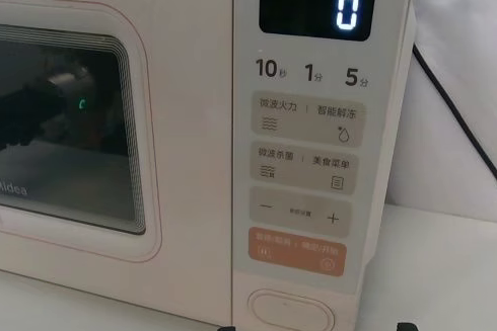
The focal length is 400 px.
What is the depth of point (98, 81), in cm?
22.4
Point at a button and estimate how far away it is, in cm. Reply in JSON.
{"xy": [293, 312], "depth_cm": 25.1}
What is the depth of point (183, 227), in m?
0.247
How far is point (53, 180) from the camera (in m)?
0.266
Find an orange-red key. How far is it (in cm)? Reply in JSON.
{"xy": [296, 251], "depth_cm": 23.1}
